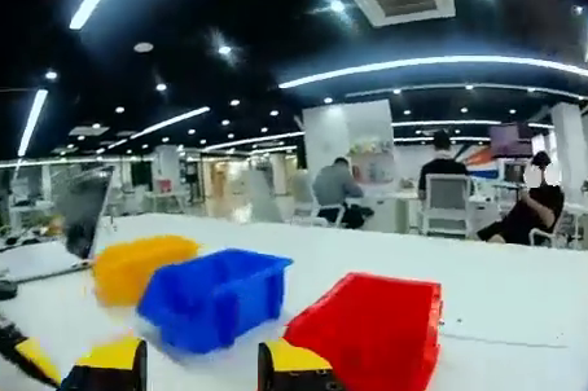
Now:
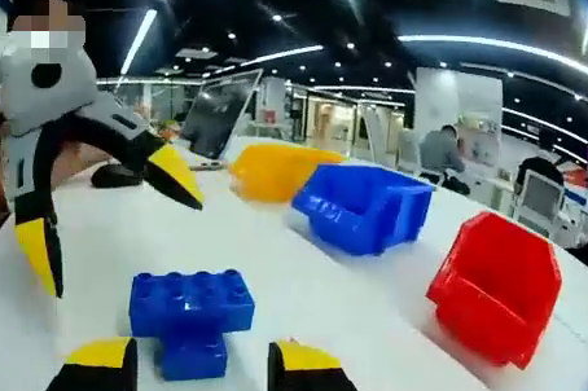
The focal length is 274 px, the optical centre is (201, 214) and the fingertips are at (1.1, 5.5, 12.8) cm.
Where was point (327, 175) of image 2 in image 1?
[167, 277]
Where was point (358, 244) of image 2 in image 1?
[202, 342]
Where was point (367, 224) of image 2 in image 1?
[207, 323]
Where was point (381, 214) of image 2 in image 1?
[215, 315]
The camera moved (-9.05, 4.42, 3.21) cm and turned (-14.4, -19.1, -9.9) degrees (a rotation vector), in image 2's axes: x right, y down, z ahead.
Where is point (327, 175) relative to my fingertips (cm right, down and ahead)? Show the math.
Match in image 1: (167, 277)
Lens distortion: too large to triangulate
Estimated depth: about 32.2 cm
Right of the camera: about 16.0 cm
Down from the camera: about -5.0 cm
Offset = (right, down, depth) - fingertips = (16.0, -5.0, 32.2) - (1.1, 5.5, 12.8) = (14.9, -10.5, 19.4) cm
If I closed now, would that point be between the fingertips? no
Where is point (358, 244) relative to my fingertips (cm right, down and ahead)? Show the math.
Match in image 1: (202, 342)
Lens distortion: too large to triangulate
Estimated depth: about 24.7 cm
Right of the camera: about 16.0 cm
Down from the camera: about 3.1 cm
Offset = (right, down, depth) - fingertips = (16.0, 3.1, 24.7) - (1.1, 5.5, 12.8) = (14.9, -2.4, 11.9) cm
If I closed now, would that point be between the fingertips? no
